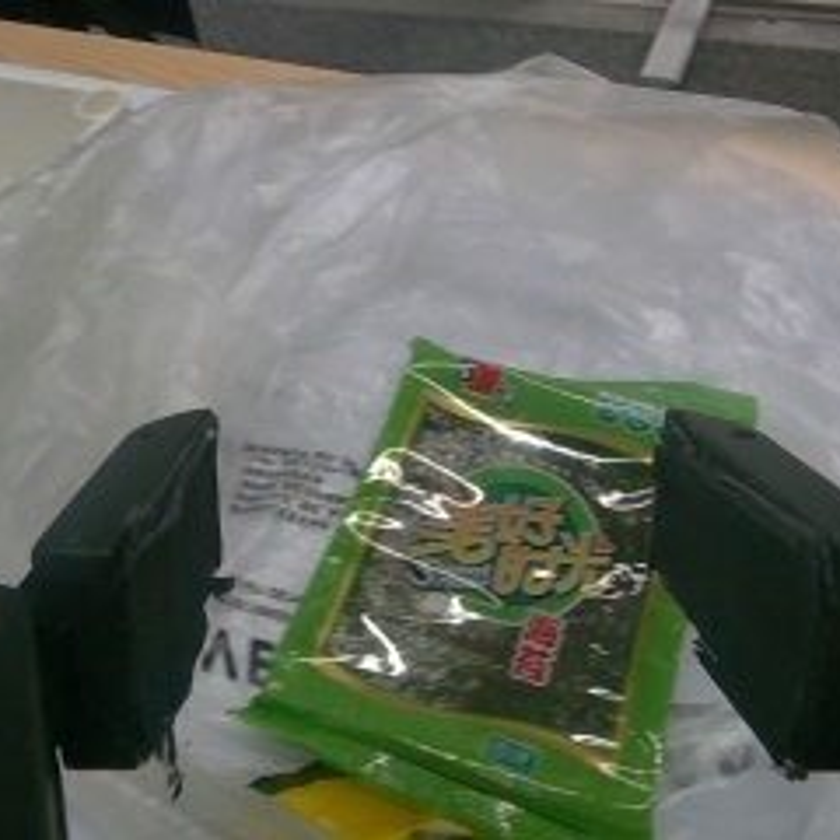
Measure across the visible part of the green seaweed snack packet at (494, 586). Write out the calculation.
Real size ~ 10.0 cm
Endpoints: (330, 547), (680, 632)
Size in pixels = sqrt((680 - 330)**2 + (632 - 547)**2) = 360 px
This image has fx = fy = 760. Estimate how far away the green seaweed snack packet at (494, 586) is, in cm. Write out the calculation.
Depth = focal length * real size / size in pixels = 760 * 10.0 / 360 = 21.1 cm
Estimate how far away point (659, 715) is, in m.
0.191
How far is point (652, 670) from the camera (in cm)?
19.8
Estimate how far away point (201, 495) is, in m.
0.089
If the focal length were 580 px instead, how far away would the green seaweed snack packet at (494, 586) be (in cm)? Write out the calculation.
Depth = focal length * real size / size in pixels = 580 * 10.0 / 360 = 16.1 cm
